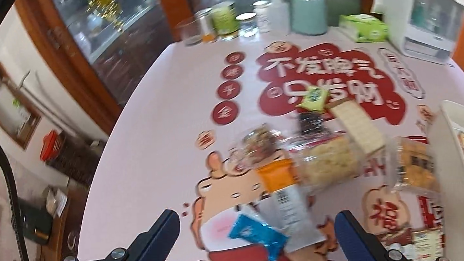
(1) what is distance of the orange-and-white packet at (281,204) to the camera
a) 23.9 cm
b) 41.2 cm
Solution: a
(2) The pink printed table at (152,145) and the cracker pack: which of them is farther from the lens?
a) the cracker pack
b) the pink printed table
Solution: b
(3) Can you see whether the green packet at (312,99) or the blue packet at (256,235) is farther from the camera?
a) the green packet
b) the blue packet
Solution: a
(4) distance from the orange-and-white packet at (281,204) to the blue packet at (256,235)?
a) 9.5 cm
b) 4.9 cm
c) 18.4 cm
Solution: b
